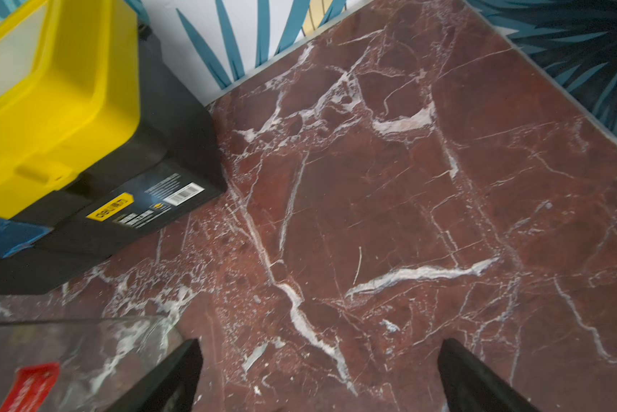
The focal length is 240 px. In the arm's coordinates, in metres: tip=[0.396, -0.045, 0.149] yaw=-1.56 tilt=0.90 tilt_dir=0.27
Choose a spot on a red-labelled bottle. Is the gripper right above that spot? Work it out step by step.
Red-labelled bottle: pixel (53, 367)
Spot straight below the gripper: (365, 336)
Gap right in the image ~ -0.200 m
Gap up in the image ~ -0.019 m
Image right, in the arm's axes = (cos(yaw), sin(yaw)) = (cos(-1.56), sin(-1.56)) = (0.011, -1.000)
Image up, in the arm's axes = (-sin(yaw), cos(yaw)) = (1.000, 0.011)
Move = gap right * image right + gap up * image up = -0.200 * (0.011, -1.000) + (-0.019) * (1.000, 0.011) = (-0.021, 0.200) m
Target = tip + move = (0.396, -0.045) + (-0.021, 0.200) = (0.375, 0.155) m
Length of the move = sqrt((-0.021)**2 + 0.200**2) = 0.201 m
Lined up (within 0.02 m)? 0.201 >= 0.02, so no
